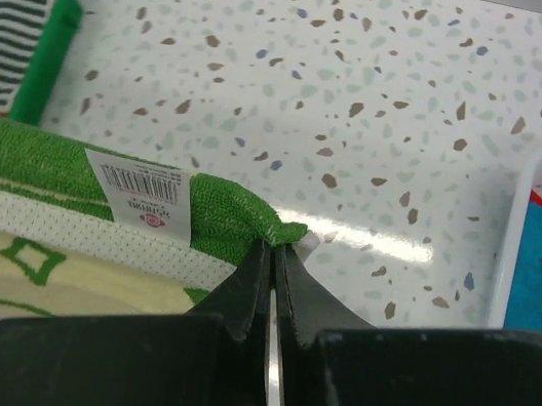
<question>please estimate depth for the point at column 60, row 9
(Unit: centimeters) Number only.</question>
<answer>51.2</answer>
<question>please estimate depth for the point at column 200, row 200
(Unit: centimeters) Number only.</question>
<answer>13.6</answer>
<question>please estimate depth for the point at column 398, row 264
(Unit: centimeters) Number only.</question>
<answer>49.5</answer>
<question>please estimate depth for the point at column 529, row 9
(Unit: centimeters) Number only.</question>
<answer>53.4</answer>
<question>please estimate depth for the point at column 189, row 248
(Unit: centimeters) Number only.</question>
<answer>15.0</answer>
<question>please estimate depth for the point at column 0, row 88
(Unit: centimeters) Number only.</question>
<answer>50.6</answer>
